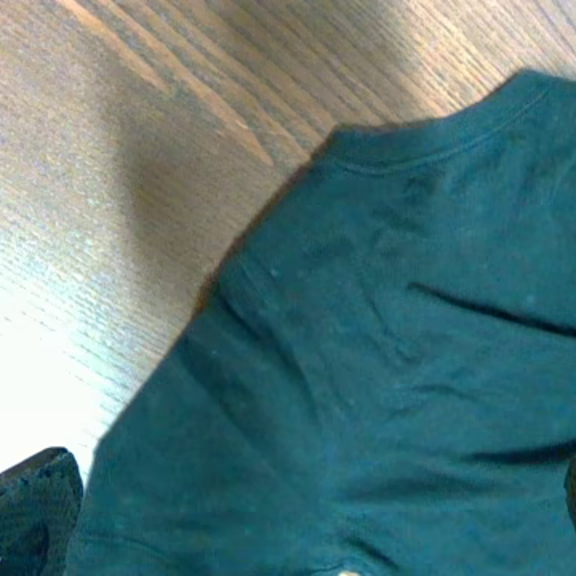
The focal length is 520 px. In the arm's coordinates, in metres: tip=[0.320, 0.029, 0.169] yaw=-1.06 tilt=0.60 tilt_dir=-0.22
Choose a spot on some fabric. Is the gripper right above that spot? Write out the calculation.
Fabric: at (466, 320)
Spot straight below the gripper: (173, 345)
Error right in the image ≈ 0.179 m
Error up in the image ≈ 0.008 m
Image right, in the arm's axes = (cos(yaw), sin(yaw)) = (cos(-1.06), sin(-1.06)) = (0.489, -0.872)
Image up, in the arm's axes = (-sin(yaw), cos(yaw)) = (0.872, 0.489)
Move = error right × image right + error up × image up = 0.179 × (0.489, -0.872) + 0.008 × (0.872, 0.489) = (0.095, -0.152) m
Target = tip + move = (0.320, 0.029) + (0.095, -0.152) = (0.415, -0.123) m
Distance to move = √(0.095² + (-0.152)²) = 0.179 m
Lined up (within 0.02 m)? 0.179 ≥ 0.02, so no
